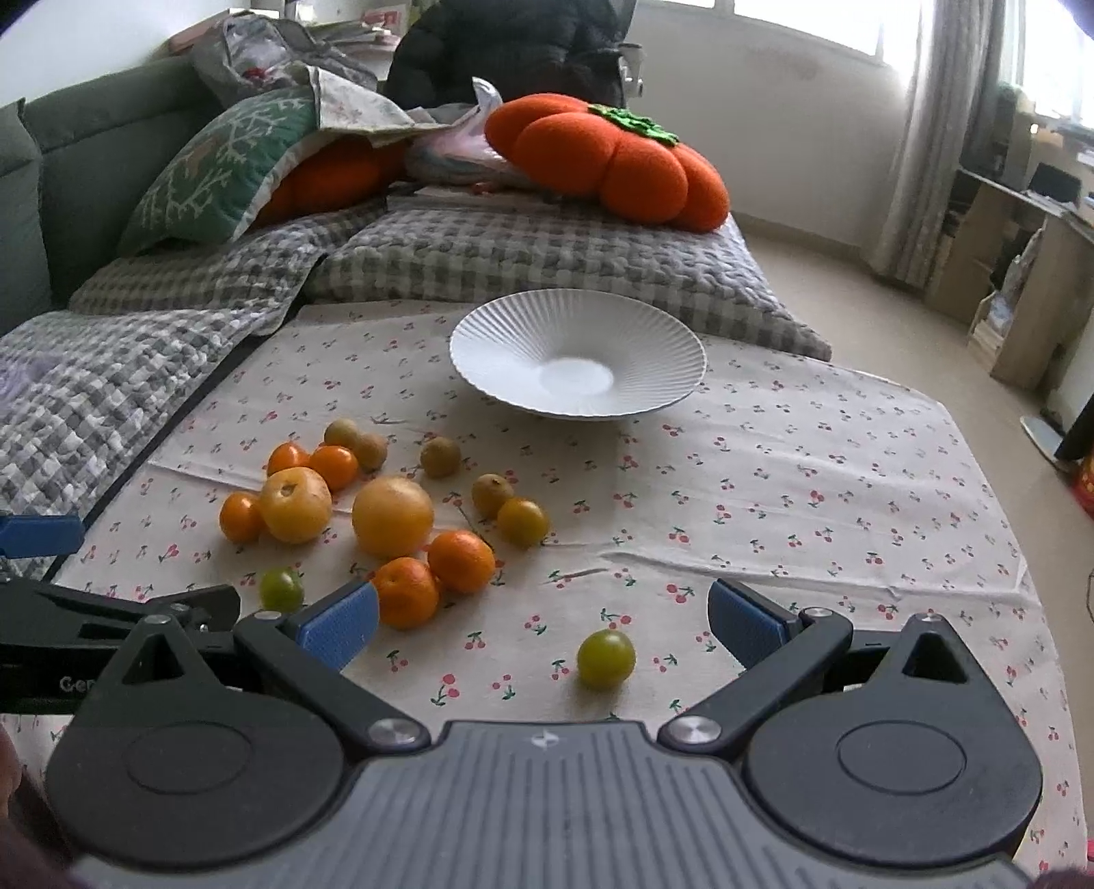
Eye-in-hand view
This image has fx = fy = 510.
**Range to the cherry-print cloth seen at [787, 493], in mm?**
360 mm.

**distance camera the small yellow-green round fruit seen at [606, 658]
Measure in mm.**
236 mm.

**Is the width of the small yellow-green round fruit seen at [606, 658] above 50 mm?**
No.

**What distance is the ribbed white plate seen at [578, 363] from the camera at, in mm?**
460 mm.

